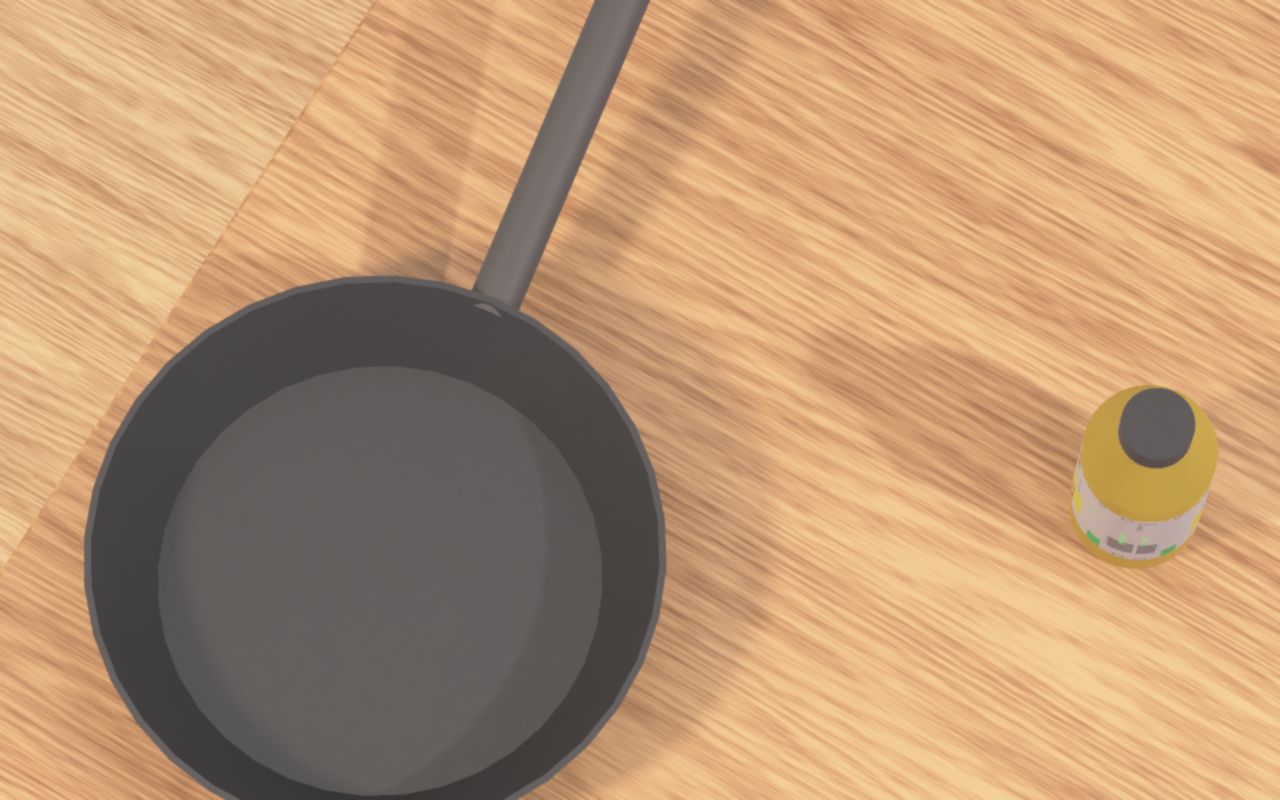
Please give distance of pixel (x=582, y=514) from the bottle near (x=1142, y=476).
Answer:
0.25 metres
Report the depth value at the bottle near (x=1142, y=476).
Answer:
2.24 metres
From the viewpoint of this shot, is pixel (x=447, y=372) under 2 metres away? True or false?
Answer:
false
From the viewpoint of this shot, is the pan near (x=386, y=523) under 3 metres away? True or false?
Answer:
true
how far away is pixel (x=412, y=413) from the camera in this shot
Answer:
2.35 metres
